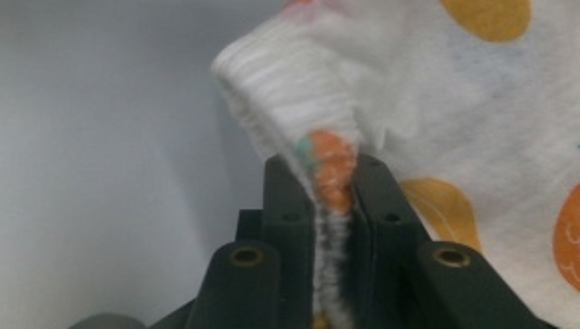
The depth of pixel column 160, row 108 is 0.168 m.
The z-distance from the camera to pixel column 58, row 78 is 0.171 m.
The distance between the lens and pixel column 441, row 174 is 0.101 m.
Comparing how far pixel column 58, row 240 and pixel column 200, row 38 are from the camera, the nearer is pixel column 58, row 240.
